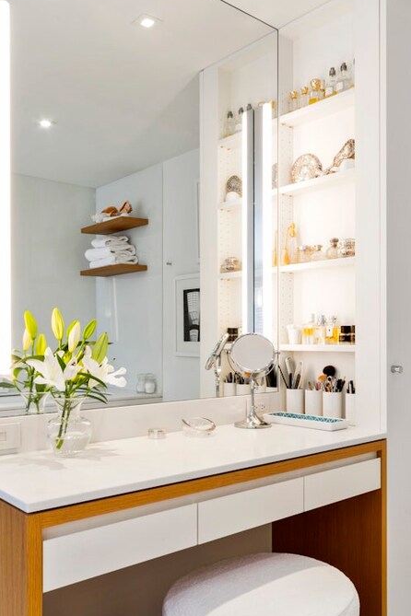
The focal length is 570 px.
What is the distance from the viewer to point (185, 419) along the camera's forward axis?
2.08m

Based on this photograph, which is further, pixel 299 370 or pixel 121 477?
pixel 299 370

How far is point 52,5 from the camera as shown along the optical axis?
1.93m

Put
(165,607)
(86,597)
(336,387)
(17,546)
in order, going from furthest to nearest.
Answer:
(336,387) > (86,597) > (165,607) > (17,546)

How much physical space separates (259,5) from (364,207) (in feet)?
3.08

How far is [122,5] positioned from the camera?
2.10 m

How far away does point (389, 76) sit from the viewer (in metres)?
2.14

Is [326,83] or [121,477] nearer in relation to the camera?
[121,477]

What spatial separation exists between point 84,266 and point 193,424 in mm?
654

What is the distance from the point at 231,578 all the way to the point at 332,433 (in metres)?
0.65

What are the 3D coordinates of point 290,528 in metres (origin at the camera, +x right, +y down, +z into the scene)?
(0.36, 0.94, 2.37)

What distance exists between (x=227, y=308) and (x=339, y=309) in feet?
1.56

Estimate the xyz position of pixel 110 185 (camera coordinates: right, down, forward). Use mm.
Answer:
(-330, -423, 2018)

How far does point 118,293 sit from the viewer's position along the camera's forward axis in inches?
78.3

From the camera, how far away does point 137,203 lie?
2.08 meters

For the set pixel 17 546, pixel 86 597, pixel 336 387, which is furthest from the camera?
pixel 336 387

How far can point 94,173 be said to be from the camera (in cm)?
198

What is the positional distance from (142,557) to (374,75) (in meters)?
1.85

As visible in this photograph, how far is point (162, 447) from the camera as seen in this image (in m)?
1.77

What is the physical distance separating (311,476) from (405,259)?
0.93m

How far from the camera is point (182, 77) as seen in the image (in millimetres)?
2288

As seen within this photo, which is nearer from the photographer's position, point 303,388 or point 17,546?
point 17,546

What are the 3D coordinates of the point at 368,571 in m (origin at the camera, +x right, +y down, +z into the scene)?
(0.60, 0.97, 2.03)
